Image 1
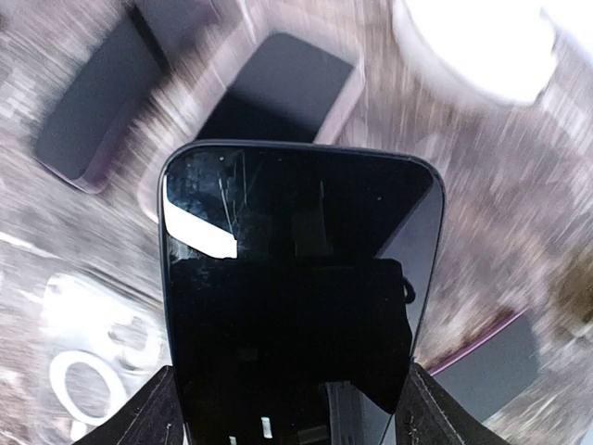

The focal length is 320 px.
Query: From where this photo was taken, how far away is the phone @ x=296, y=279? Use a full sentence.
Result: The distance from the camera to the phone @ x=296, y=279 is 8.0 centimetres.
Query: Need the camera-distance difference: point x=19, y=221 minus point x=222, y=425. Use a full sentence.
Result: The difference in camera distance, point x=19, y=221 minus point x=222, y=425, is 7.9 centimetres.
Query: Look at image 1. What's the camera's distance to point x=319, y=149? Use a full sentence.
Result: The distance from the camera to point x=319, y=149 is 7.4 centimetres.
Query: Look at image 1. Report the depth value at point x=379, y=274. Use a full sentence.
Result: The distance from the camera to point x=379, y=274 comes out to 8.1 centimetres.
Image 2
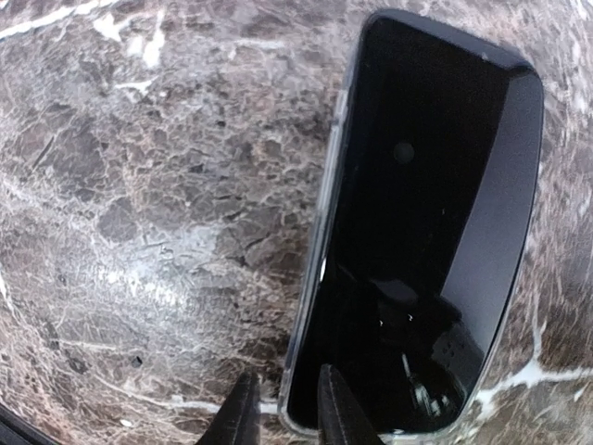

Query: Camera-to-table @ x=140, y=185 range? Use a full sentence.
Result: The distance from the camera to the table @ x=140, y=185 is 10.3 centimetres.
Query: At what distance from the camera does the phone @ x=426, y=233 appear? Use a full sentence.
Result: The distance between the lens and the phone @ x=426, y=233 is 10.0 centimetres.
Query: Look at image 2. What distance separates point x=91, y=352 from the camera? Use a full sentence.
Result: Point x=91, y=352 lies at roughly 10.6 centimetres from the camera.
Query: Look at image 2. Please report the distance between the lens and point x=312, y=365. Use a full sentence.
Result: Measured from the camera, point x=312, y=365 is 10.2 centimetres away.
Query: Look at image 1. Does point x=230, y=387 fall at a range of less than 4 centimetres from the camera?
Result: nope
